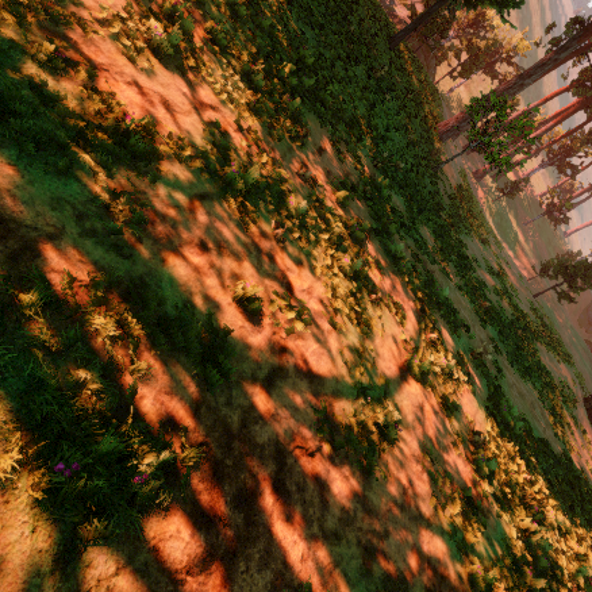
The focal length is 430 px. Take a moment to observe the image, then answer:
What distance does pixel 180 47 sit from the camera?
845 centimetres

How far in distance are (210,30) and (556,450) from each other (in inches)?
688

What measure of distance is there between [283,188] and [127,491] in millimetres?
6578

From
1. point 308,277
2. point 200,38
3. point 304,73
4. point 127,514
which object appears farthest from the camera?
point 304,73

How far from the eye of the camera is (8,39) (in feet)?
17.3

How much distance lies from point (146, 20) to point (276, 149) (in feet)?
11.8

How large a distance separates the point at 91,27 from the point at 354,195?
780cm

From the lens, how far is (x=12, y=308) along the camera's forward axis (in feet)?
12.2

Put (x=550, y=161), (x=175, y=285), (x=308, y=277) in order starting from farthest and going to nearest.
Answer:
1. (x=550, y=161)
2. (x=308, y=277)
3. (x=175, y=285)

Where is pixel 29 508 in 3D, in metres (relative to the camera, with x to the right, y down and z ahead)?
(-1.90, 1.50, 3.26)

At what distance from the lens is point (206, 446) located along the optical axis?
15.6 ft

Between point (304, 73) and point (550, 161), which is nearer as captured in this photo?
point (304, 73)

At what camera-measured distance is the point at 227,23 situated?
10.6m

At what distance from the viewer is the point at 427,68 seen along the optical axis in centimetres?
3918

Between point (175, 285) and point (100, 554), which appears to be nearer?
point (100, 554)

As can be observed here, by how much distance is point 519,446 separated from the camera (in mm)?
12719

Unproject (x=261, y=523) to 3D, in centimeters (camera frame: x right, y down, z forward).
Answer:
(-36, 242, 485)

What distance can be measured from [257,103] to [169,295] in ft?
22.7

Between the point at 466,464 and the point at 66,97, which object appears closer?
the point at 66,97

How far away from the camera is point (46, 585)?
3.16 meters

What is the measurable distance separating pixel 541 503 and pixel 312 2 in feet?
60.3

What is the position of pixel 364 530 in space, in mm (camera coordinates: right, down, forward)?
(929, 3128, 6058)

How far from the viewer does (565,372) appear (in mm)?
24175
